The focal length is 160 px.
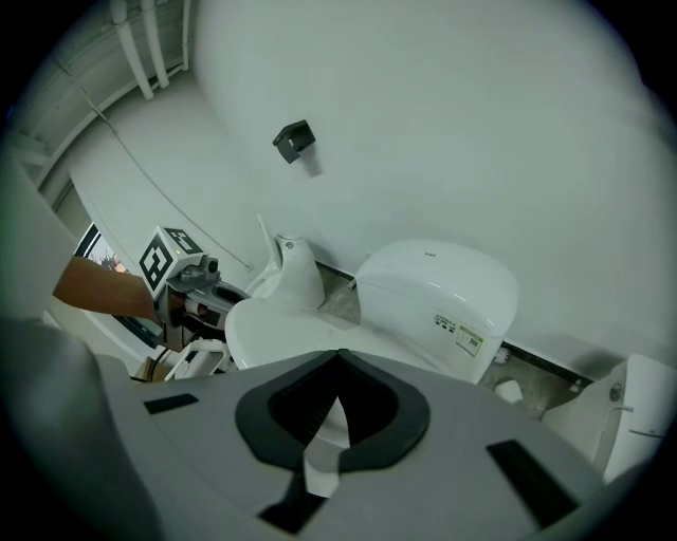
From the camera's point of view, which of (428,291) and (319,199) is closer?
(428,291)

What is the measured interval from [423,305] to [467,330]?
97 mm

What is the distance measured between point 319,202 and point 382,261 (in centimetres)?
64.9

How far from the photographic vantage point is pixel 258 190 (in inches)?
54.66

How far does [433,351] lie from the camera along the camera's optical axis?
0.349m

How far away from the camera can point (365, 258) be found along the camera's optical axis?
948 millimetres

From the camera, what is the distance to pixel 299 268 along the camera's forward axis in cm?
103.2

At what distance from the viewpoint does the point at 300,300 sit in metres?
1.118

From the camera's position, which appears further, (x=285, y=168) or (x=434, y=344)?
(x=285, y=168)

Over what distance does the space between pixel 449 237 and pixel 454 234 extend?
2.4 cm

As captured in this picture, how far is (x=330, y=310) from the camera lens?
1.256 meters

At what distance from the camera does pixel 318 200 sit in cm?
85.8

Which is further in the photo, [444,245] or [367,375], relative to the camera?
[444,245]

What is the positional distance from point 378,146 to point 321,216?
1.987 feet

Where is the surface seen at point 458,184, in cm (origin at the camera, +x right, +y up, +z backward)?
(31.2, 23.4, -33.1)

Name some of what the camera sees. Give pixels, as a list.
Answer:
- lid (280, 330)

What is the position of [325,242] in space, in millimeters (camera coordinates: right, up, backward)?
(-111, 236, -1199)

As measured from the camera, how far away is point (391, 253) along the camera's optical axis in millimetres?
394
